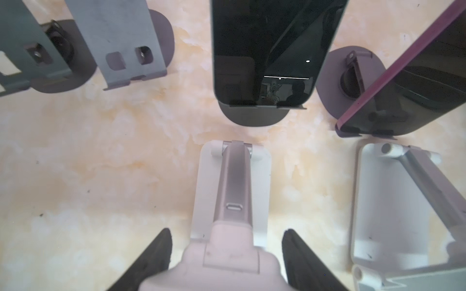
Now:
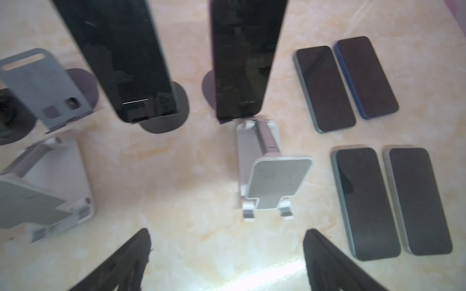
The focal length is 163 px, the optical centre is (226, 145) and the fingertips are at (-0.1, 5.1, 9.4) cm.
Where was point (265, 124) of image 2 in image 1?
[426, 159]
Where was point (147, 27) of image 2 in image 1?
out of view
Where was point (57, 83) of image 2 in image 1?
[134, 22]
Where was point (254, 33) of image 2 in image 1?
out of view
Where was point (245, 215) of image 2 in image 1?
out of view
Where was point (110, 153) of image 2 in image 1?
[176, 137]
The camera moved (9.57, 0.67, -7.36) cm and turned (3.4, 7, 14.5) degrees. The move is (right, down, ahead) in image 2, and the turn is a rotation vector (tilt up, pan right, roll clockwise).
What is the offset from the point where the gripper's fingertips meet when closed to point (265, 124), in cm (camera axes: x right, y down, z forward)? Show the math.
Same point in image 1: (426, 159)
Lens distortion: small
Without the rotation = (426, 159) rotated by (-3.4, -7, -14.5) degrees = (381, 124)
Disparity in x = 381 - 265 = 116 px
Pixels from centre = 381 - 226 = 155 px
Depth = (focal length × move right - pixels from centre × move ahead) / disparity = (163 × 9.57 - 155 × (-7.36)) / 116 = (1559.91 - (-1140.8)) / 116 = 2700.71 / 116 = 23.3 cm
Right of the camera ≈ 5.5 cm
Down from the camera ≈ -2.8 cm
From the fingertips = (right, down, depth) - fingertips = (5.5, -2.8, 23.3) - (-0.1, 5.1, 9.4) = (5.6, -7.9, 13.9) cm
Would the fingertips close on that exact spot? no
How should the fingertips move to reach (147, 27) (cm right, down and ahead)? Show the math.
Same point in image 1: out of view, so can't triangulate
Estimated depth ≈ 14.7 cm
Right of the camera ≈ -7.2 cm
Down from the camera ≈ -10.0 cm
From the fingertips = (right, down, depth) - fingertips = (-7.2, -10.0, 14.7) - (-0.1, 5.1, 9.4) = (-7.1, -15.1, 5.3) cm
Would the fingertips close on that exact spot? no
